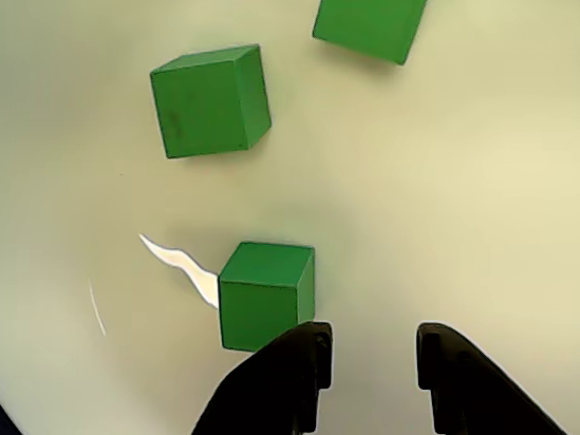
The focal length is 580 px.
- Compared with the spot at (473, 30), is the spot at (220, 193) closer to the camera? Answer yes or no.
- No.
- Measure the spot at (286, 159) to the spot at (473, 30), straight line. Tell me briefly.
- 6.2 centimetres
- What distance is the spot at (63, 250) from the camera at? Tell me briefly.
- About 17.8 centimetres from the camera.
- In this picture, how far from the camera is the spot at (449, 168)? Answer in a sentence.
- It's 15.1 centimetres away.
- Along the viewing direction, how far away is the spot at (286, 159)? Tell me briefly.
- Estimated at 15.9 centimetres.
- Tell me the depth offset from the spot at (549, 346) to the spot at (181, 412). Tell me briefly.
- About 3.9 centimetres.
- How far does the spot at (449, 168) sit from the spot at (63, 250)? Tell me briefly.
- Somewhere around 12.4 centimetres.
